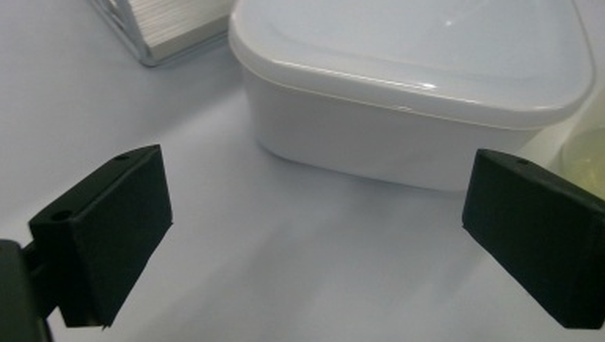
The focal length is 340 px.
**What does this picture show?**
It shows a close view of a white, rounded container on a pale tabletop, with a gripper's dark fingers at the left and right.

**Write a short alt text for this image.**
A white tub sits on a white surface in front of two black gripper fingers.

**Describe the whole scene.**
A white container with rounded corners stands on a plain white surface, with part of a silvery, ridged object at the top left and a clear, yellowish item at the right edge. Two black gripper fingers reach in from the sides, and nothing is held between them.

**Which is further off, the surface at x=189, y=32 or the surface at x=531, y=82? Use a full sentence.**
Of the surface at x=189, y=32 and the surface at x=531, y=82, the more remote from the camera is the surface at x=189, y=32.

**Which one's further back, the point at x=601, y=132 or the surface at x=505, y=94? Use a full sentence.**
Of the point at x=601, y=132 and the surface at x=505, y=94, the more remote from the camera is the point at x=601, y=132.

